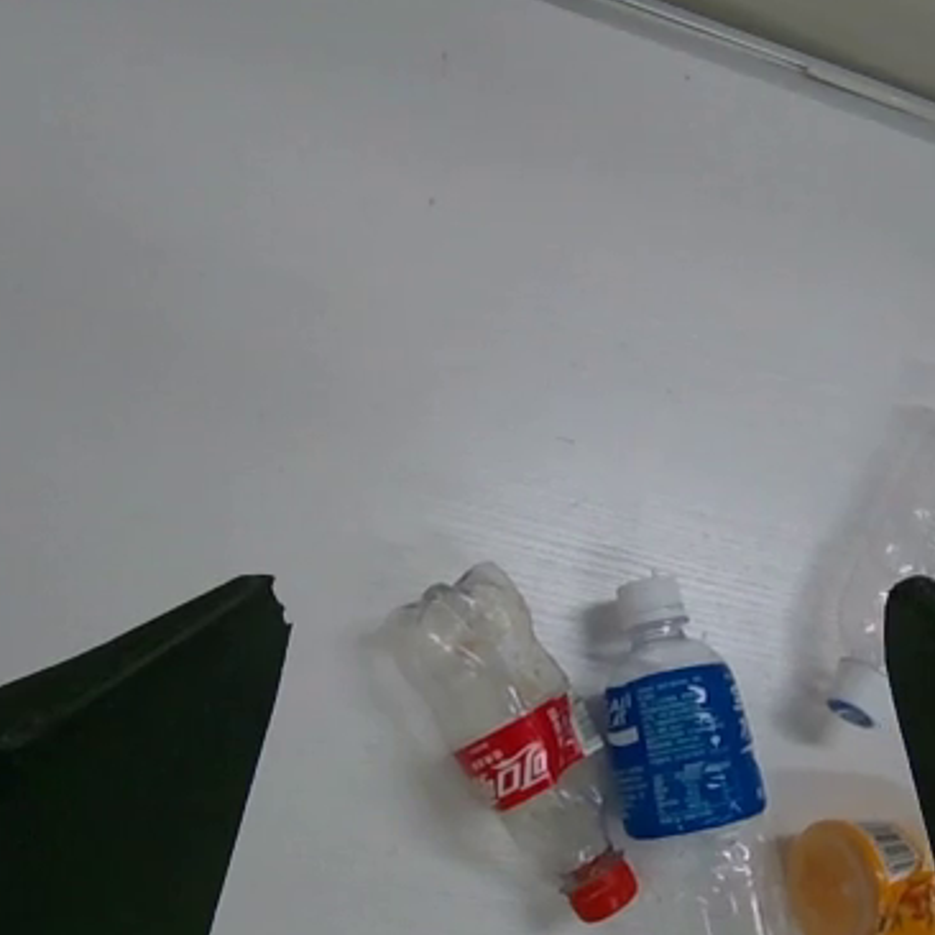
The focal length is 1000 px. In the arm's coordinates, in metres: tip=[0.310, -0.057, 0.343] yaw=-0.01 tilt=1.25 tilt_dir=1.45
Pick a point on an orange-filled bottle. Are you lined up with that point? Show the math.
Orange-filled bottle: pixel (864, 887)
Spot straight below the gripper: (365, 762)
Gap right in the image ≈ 0.215 m
Gap up in the image ≈ -0.054 m
Image right, in the arm's axes = (cos(yaw), sin(yaw)) = (cos(-0.01), sin(-0.01)) = (1.000, -0.010)
Image up, in the arm's axes = (-sin(yaw), cos(yaw)) = (0.010, 1.000)
Move = gap right · image right + gap up · image up = 0.215 · (1.000, -0.010) + (-0.054) · (0.010, 1.000) = (0.214, -0.056) m
New position = tip + move = (0.310, -0.057) + (0.214, -0.056) = (0.524, -0.113) m
Distance to move = √(0.214² + (-0.056)²) = 0.221 m
Lined up (within 0.02 m)? 0.221 ≥ 0.02, so no
